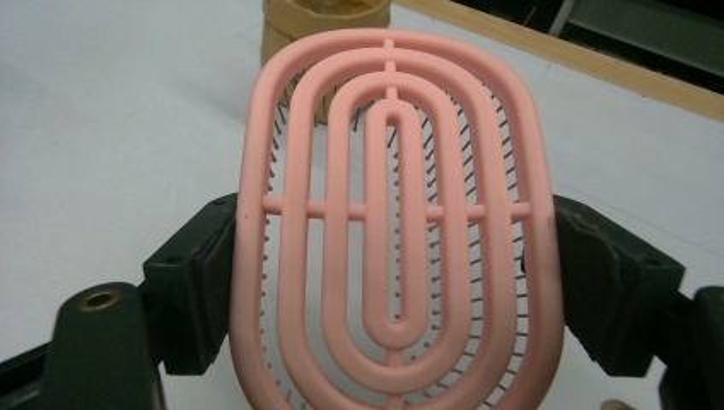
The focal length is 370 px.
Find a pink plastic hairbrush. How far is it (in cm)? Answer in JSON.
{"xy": [381, 277], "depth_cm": 7.8}
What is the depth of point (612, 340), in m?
0.066
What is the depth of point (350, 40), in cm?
10.0
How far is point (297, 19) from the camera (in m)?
0.202
